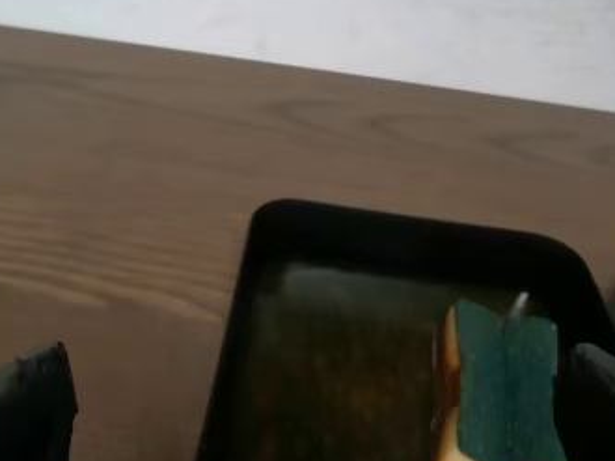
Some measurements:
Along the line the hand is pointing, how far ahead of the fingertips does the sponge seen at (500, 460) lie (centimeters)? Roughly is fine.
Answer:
Around 9 centimeters to go.
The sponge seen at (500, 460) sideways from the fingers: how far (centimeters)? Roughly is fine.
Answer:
7 centimeters to the right, approximately.
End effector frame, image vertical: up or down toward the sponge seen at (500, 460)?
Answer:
It has to go down to point at the sponge seen at (500, 460).
